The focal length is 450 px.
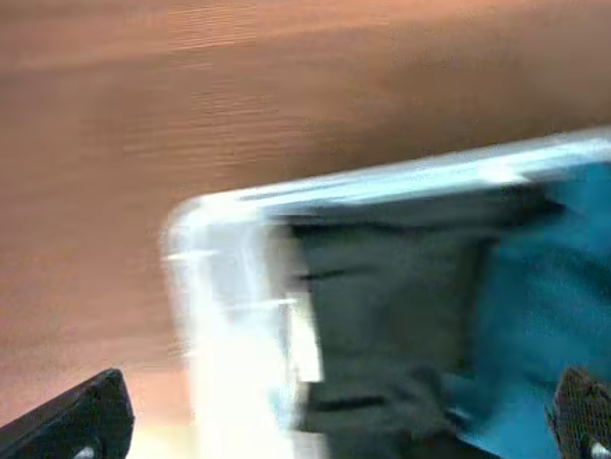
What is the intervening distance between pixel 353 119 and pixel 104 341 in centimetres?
29.2

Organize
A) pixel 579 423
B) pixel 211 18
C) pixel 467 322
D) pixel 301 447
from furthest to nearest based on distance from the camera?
pixel 211 18 > pixel 301 447 > pixel 467 322 > pixel 579 423

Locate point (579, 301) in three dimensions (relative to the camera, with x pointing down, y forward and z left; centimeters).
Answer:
(4.6, 27.0, -17.5)

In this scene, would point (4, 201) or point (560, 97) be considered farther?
point (4, 201)

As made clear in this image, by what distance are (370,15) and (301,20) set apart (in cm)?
6.0

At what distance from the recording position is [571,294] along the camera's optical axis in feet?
0.897

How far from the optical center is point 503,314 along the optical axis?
11.89 inches

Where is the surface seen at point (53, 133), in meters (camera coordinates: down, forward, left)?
(-0.083, 0.412, 0.218)

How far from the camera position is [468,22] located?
14.80 inches

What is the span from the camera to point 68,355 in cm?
41.4

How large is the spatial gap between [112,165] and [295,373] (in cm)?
23.8

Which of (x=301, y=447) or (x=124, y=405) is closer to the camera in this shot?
(x=124, y=405)

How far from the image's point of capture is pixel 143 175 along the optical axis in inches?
15.93

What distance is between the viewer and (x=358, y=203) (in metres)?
0.318

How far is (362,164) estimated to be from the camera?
0.386m

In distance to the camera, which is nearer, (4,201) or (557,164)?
(557,164)

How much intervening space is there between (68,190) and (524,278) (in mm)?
380

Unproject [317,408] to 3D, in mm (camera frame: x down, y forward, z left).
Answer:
(142, 357, -11)

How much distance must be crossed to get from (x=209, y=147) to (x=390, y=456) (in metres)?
0.298

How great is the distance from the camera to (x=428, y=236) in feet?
1.077

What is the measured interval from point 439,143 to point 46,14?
359mm

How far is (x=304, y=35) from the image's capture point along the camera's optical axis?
38.9 cm

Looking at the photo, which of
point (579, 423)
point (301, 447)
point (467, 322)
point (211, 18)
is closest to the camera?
point (579, 423)
